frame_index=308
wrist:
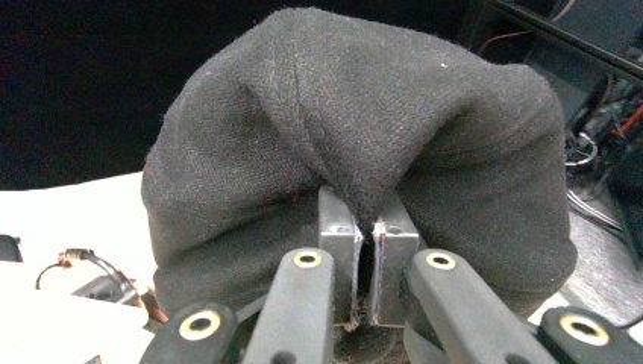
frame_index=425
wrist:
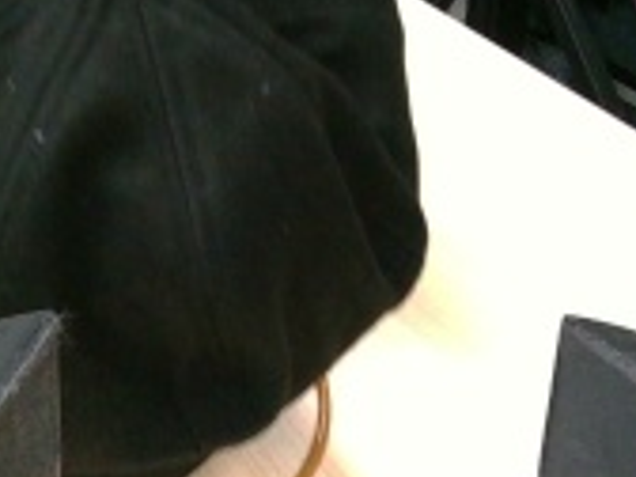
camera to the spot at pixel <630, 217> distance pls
0.48 m.
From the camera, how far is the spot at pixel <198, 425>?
0.25 m or so.
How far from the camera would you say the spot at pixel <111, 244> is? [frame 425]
Its depth is about 0.20 m.
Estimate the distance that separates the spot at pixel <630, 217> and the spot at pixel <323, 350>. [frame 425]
Roughly 0.28 m in a straight line.
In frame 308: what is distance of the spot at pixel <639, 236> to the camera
That's 1.48 m.
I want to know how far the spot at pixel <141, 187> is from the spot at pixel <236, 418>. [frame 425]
Straight line: 0.09 m.
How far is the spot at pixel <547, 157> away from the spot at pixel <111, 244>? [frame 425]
~0.37 m
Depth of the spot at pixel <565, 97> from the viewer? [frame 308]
1.23 m.
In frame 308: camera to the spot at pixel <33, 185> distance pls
Depth: 1.10 m.
